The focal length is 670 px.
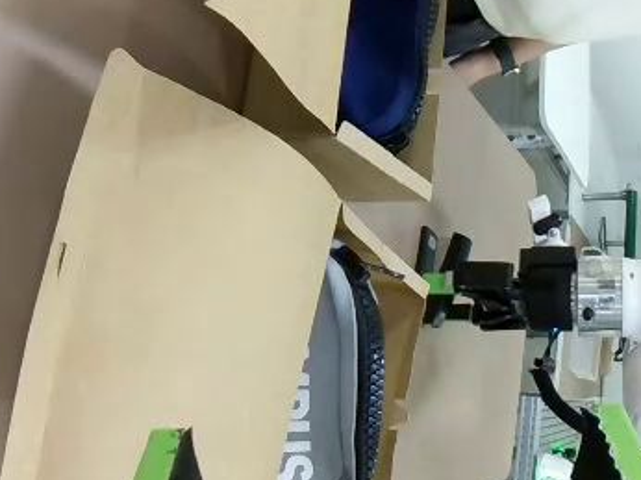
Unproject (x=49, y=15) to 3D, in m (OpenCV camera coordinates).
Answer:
(-0.156, -0.128, 0.350)

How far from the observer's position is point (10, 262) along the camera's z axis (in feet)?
1.105

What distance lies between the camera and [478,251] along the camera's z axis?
0.963 m

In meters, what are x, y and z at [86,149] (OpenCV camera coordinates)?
(-0.110, -0.043, 0.300)

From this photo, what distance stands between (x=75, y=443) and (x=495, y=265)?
53.1 cm

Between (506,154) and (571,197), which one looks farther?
(571,197)

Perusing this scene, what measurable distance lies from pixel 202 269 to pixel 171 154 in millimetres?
62

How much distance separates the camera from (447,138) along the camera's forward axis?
852 millimetres

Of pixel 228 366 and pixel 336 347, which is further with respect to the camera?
pixel 336 347

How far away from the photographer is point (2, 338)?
1.090ft

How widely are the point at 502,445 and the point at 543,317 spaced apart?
514 millimetres

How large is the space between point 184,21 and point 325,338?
0.246m

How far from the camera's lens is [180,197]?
342 mm

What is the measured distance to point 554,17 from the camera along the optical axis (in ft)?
2.835

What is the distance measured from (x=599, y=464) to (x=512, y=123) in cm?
159.4

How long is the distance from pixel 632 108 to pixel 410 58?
308.0 cm

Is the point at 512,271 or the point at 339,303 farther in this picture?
the point at 512,271

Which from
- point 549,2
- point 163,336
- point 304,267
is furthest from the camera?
point 549,2

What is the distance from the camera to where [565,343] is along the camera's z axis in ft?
6.768

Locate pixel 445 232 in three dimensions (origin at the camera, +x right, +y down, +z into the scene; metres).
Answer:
(0.160, -0.010, 0.851)

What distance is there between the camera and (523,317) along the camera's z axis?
27.50 inches

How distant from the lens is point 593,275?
0.664m

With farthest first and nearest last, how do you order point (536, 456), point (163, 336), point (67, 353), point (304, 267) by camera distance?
point (536, 456) → point (304, 267) → point (163, 336) → point (67, 353)
